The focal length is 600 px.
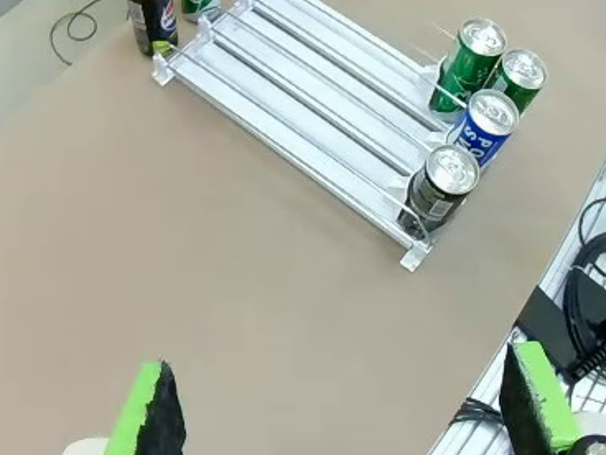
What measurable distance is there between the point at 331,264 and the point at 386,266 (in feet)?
0.191

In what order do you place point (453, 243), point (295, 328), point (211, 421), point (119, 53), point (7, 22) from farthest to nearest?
point (7, 22), point (119, 53), point (453, 243), point (295, 328), point (211, 421)

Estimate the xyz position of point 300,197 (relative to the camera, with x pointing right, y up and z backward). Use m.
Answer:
(-0.003, 0.033, -0.644)

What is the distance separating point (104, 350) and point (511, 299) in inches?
16.98

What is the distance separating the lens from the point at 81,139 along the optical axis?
2.111ft

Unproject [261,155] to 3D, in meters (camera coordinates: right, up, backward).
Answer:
(-0.047, 0.079, -0.659)

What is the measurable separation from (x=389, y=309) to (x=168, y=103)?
0.341m

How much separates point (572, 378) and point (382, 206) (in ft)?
1.218

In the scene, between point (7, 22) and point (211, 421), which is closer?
point (211, 421)

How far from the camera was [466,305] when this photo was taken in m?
0.619

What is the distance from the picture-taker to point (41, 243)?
0.593m

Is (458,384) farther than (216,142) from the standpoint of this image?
No

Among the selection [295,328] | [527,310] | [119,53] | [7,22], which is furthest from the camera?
[7,22]

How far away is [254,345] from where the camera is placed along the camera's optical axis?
58.0 centimetres

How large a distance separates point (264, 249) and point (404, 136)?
0.701ft

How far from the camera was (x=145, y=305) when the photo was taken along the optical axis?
0.582m

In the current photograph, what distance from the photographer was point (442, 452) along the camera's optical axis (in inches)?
27.58

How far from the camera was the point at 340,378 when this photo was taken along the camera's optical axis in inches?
22.72

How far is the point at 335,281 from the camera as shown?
2.014ft

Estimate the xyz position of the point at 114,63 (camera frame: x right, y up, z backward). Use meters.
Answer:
(-0.231, 0.200, -0.688)

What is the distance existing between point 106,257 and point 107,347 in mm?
94

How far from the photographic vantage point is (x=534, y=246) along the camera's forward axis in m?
0.654

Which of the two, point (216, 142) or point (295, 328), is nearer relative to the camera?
point (295, 328)
